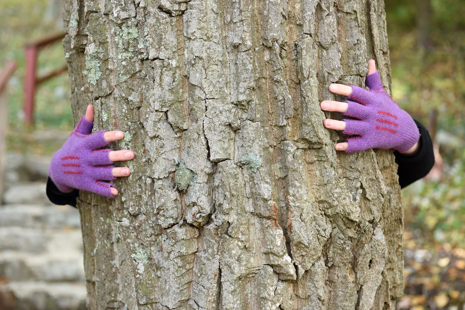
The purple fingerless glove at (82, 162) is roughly 110 millimetres across.
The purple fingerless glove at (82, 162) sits 1113 millimetres from the camera.
